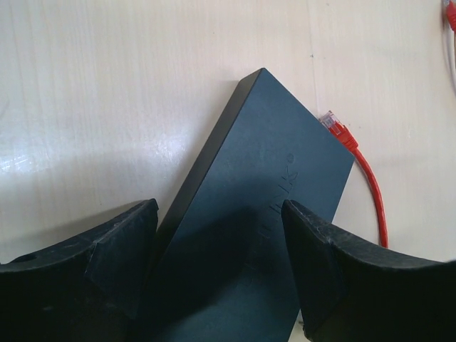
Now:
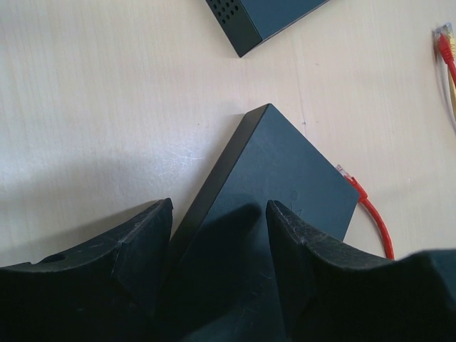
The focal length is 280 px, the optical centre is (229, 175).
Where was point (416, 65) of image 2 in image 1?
[423, 28]
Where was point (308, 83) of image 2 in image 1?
[318, 20]
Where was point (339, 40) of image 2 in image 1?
out of view
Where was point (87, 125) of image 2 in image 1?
[114, 11]
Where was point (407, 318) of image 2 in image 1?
on the gripper
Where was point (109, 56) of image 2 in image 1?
out of view
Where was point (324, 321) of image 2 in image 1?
on the gripper
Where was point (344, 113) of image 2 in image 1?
[350, 56]
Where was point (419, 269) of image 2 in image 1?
on the gripper
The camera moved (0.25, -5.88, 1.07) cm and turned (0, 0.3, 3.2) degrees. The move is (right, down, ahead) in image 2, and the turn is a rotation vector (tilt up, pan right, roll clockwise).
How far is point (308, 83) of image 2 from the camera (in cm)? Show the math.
Match in image 1: (318, 20)
Lens distortion: small
Corrected for the turn = (318, 20) rotated by (0, -0.3, -3.2) degrees = (308, 16)
Parallax in y = 16 - 83 = -67 px
Pixels from centre = 16 - 175 = -159 px
Depth = (focal length * move down - pixels from centre * move ahead) / parallax = (280 * (-5.88) - (-159) * 1.07) / (-67) = (-1646.4 - (-170.13)) / (-67) = -1476.27 / (-67) = 22.0 cm
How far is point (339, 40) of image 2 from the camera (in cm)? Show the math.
Match in image 1: out of view, so can't triangulate
Depth by eye ≈ 23.8 cm
